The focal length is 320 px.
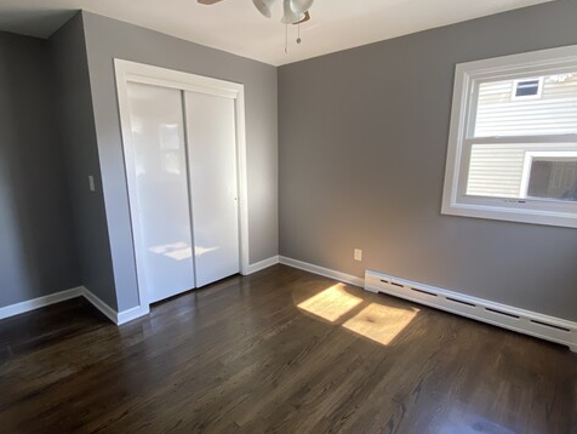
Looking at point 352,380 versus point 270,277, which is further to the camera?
point 270,277

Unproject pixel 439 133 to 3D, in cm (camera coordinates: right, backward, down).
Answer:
(124, -268, -68)

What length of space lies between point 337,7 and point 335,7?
2cm

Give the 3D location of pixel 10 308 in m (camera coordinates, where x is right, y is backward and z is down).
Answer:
(-2.46, -2.71, 0.81)

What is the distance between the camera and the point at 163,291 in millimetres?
2989

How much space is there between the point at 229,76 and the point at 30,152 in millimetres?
1917

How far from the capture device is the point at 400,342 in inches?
93.5

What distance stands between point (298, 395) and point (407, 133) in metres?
2.25

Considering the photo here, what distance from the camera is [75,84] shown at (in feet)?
7.88

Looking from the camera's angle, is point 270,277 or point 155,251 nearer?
point 155,251

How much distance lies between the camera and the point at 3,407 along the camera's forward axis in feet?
5.65

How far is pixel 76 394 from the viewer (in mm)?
1825

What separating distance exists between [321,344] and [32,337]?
2240 mm

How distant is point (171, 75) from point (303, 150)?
154 centimetres

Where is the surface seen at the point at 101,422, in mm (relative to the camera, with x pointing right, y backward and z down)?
(-1004, -1640, 1097)

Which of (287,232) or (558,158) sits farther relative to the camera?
(287,232)

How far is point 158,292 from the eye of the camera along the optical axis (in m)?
2.95

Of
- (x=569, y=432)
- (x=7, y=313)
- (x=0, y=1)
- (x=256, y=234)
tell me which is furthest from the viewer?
(x=256, y=234)

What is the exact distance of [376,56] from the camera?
291cm

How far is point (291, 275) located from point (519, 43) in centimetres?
283

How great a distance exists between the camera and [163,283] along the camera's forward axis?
9.77ft

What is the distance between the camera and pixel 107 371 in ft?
6.65

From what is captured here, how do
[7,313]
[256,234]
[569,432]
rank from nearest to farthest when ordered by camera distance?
[569,432] → [7,313] → [256,234]
